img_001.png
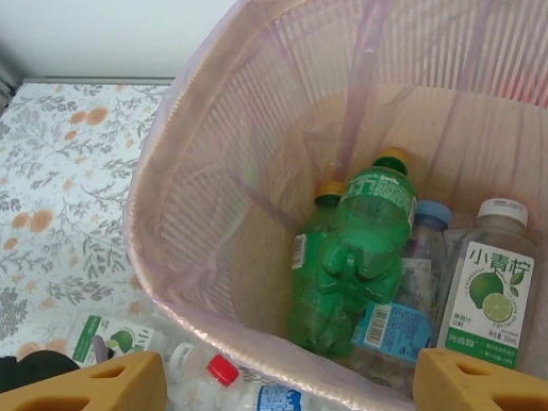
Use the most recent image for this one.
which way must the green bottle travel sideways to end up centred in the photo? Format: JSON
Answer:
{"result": "left"}
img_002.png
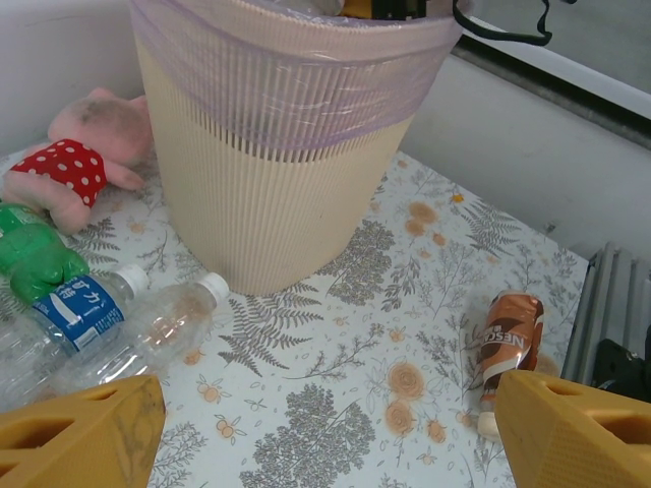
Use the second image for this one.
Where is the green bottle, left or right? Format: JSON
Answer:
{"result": "left"}
